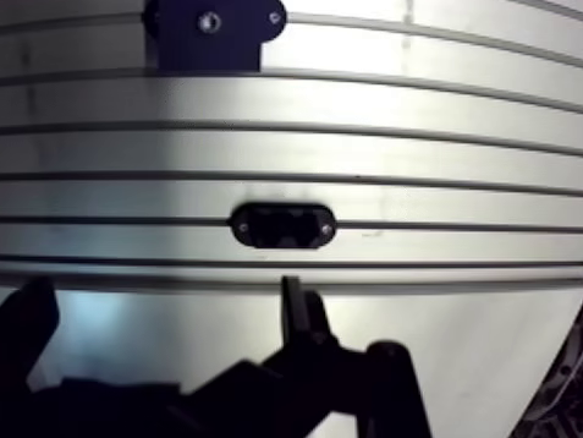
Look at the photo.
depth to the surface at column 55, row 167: 41.5 cm
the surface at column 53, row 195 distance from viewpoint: 42.8 cm
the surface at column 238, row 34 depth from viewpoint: 31.2 cm
